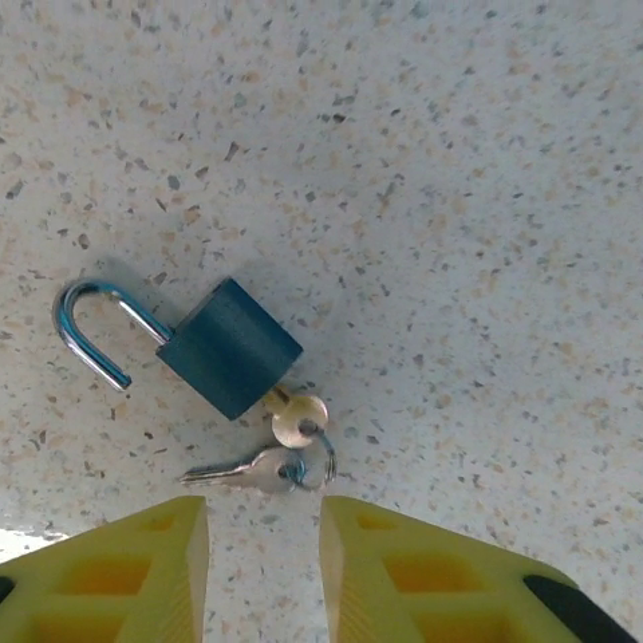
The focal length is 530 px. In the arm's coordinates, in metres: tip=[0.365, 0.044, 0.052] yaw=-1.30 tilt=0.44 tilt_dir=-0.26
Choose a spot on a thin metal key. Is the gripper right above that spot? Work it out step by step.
Thin metal key: at (273, 468)
Where the gripper would land: (226, 451)
Gap right in the picture ≈ 0.012 m
Gap up in the picture ≈ -0.005 m
Picture right, in the arm's axes = (cos(yaw), sin(yaw)) = (cos(-1.30), sin(-1.30)) = (0.267, -0.964)
Picture up, in the arm's axes = (-sin(yaw), cos(yaw)) = (0.964, 0.267)
Move = gap right * picture right + gap up * picture up = 0.012 * (0.267, -0.964) + (-0.005) * (0.964, 0.267) = (-0.002, -0.013) m
New position = tip + move = (0.365, 0.044) + (-0.002, -0.013) = (0.363, 0.031) m
Length of the move = sqrt((-0.002)^2 + (-0.013)^2) = 0.013 m
Lined up (within 0.02 m)? 0.013 < 0.02, so yes
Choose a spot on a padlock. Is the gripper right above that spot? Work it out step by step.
Padlock: at (229, 348)
Where the gripper would land: (226, 451)
Gap right in the picture ≈ -0.001 m
Gap up in the picture ≈ 0.028 m
Picture right, in the arm's axes = (cos(yaw), sin(yaw)) = (cos(-1.30), sin(-1.30)) = (0.267, -0.964)
Picture up, in the arm's axes = (-sin(yaw), cos(yaw)) = (0.964, 0.267)
Move = gap right * picture right + gap up * picture up = -0.001 * (0.267, -0.964) + 0.028 * (0.964, 0.267) = (0.027, 0.008) m
New position = tip + move = (0.365, 0.044) + (0.027, 0.008) = (0.392, 0.052) m
Length of the move = sqrt(0.027^2 + 0.008^2) = 0.028 m
Lined up (within 0.02 m)? 0.028 >= 0.02, so no
